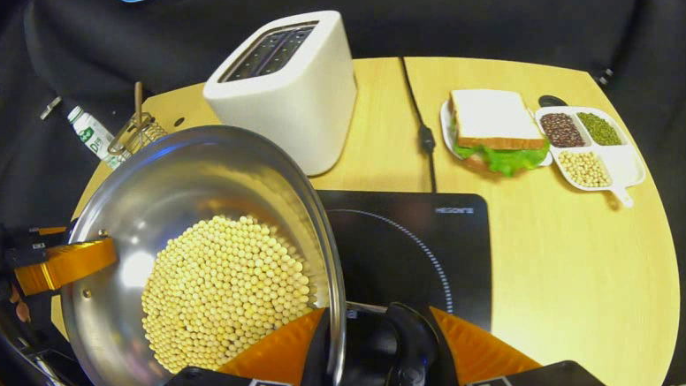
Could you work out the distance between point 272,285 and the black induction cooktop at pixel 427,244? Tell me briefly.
Approximately 5.2 inches.

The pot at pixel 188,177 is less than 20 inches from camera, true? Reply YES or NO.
YES

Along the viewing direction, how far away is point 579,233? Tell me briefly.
The camera is 8.9 inches from point 579,233.

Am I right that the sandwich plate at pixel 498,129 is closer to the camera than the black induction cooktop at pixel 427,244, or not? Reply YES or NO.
NO

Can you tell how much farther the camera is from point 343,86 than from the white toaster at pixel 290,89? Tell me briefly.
Point 343,86 is 4.4 inches farther back.

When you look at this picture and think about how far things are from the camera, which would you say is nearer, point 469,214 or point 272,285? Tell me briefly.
Looks like point 272,285.

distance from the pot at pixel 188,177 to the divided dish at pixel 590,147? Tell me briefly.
Around 17.5 inches.

